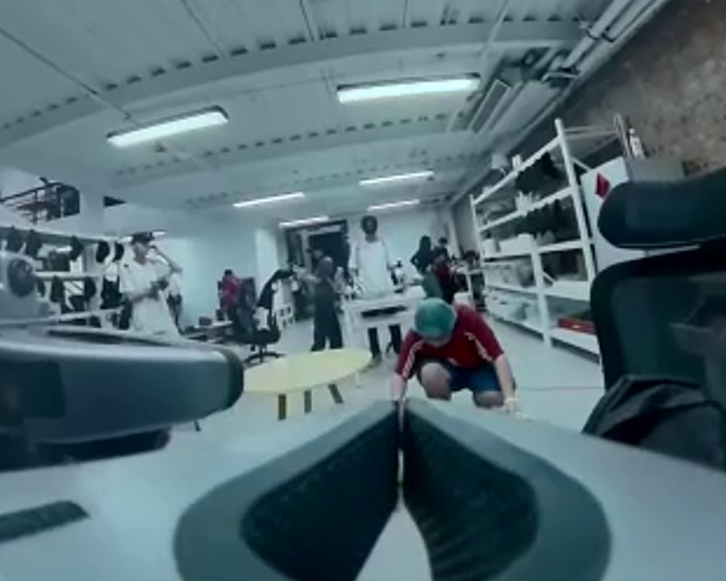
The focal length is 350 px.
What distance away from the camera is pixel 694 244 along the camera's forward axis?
0.428 meters

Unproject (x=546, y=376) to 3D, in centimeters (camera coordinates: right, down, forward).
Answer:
(143.9, 72.3, 259.4)

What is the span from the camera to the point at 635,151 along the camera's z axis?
5.769ft

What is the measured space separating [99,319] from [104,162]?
191.3 cm

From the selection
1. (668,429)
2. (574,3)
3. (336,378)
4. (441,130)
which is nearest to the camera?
(668,429)

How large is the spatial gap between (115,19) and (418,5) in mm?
2061

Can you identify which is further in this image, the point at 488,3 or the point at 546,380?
the point at 546,380

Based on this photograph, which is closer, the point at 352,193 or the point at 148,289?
the point at 148,289

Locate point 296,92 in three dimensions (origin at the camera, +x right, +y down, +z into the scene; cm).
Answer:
(-67.3, -185.5, 298.7)

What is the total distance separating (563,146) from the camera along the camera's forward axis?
220.2cm

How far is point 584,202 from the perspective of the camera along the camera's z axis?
2.219m

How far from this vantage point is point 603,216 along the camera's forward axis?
54.1 centimetres

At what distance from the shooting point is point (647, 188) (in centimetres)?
49.4

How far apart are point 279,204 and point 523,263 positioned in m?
3.563

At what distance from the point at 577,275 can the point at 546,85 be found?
6.133 feet

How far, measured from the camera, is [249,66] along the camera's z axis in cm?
226.2

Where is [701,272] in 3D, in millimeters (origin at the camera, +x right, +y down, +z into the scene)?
(598, -5, 467)

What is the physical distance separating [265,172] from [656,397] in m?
4.949

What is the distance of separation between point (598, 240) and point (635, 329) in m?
1.967

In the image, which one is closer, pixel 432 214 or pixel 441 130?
pixel 441 130

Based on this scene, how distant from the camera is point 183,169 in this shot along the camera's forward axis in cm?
423.4

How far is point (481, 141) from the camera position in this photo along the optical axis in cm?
440.5

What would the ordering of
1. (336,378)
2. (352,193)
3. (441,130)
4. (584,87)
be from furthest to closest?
1. (352,193)
2. (441,130)
3. (584,87)
4. (336,378)
